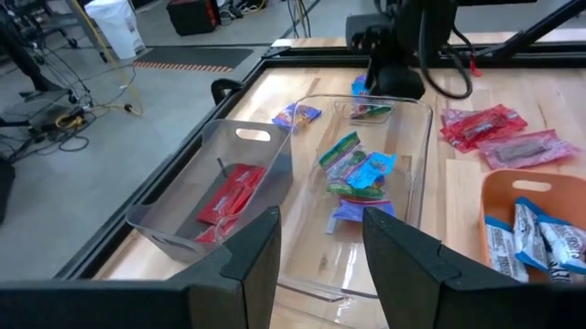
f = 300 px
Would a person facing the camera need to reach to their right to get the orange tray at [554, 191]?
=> no
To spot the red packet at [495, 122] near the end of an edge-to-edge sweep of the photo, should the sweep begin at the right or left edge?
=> left
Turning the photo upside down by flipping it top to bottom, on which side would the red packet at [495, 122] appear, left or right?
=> right
